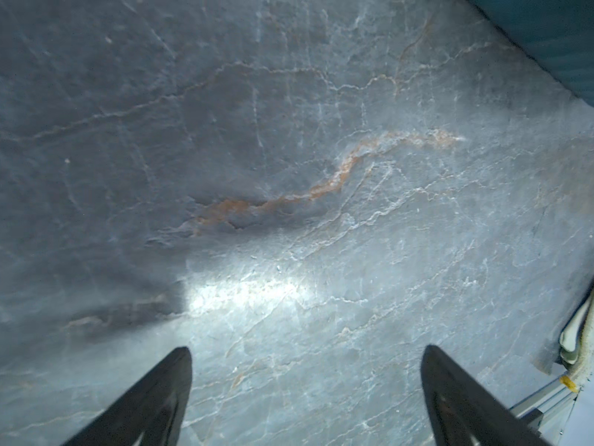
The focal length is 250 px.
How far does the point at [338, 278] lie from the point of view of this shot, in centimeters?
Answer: 14.9 cm
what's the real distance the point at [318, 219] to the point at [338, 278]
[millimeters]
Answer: 39 mm
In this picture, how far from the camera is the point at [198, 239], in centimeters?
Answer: 10.9 cm
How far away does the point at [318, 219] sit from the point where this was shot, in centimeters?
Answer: 13.3 cm
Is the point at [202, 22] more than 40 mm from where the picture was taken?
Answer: yes
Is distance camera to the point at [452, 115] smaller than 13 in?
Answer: yes
